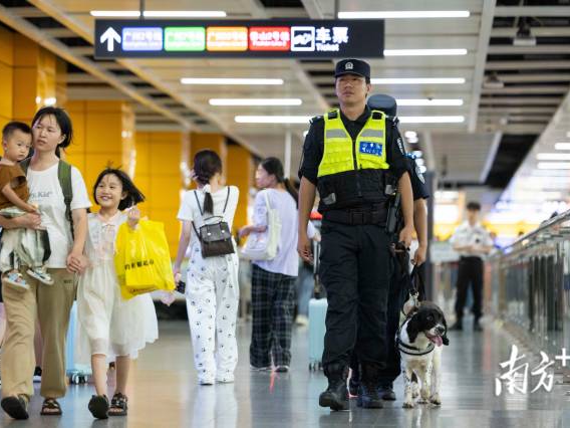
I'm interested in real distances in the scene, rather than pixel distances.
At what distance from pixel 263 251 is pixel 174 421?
20.8 ft

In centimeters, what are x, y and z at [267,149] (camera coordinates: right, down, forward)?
(-50, -184, 5980)

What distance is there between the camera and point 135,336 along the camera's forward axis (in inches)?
450

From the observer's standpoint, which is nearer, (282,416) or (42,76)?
(282,416)

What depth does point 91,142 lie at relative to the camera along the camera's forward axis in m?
42.3

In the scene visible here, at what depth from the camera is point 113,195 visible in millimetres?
11673

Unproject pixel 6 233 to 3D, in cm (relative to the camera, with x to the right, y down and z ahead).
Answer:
(-147, 10, 1110)

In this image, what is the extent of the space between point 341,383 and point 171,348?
36.6 ft

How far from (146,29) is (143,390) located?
7362mm

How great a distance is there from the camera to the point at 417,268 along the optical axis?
1179 cm

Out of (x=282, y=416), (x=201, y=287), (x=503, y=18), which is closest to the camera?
(x=282, y=416)

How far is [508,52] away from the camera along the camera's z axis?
103 feet

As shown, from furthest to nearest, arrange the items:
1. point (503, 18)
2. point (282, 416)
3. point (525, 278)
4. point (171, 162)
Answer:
point (171, 162) > point (503, 18) > point (525, 278) > point (282, 416)

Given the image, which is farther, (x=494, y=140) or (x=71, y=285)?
(x=494, y=140)

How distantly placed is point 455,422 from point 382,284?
4.04ft

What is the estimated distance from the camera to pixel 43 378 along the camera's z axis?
11092 mm

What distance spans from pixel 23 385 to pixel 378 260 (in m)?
2.08

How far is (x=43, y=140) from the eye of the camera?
36.6ft

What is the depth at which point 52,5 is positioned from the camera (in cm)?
2442

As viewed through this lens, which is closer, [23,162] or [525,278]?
[23,162]

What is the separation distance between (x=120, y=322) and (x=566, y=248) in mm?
4401

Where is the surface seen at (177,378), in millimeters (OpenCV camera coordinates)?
(-801, 1218, 15609)

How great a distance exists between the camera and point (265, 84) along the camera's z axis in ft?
114
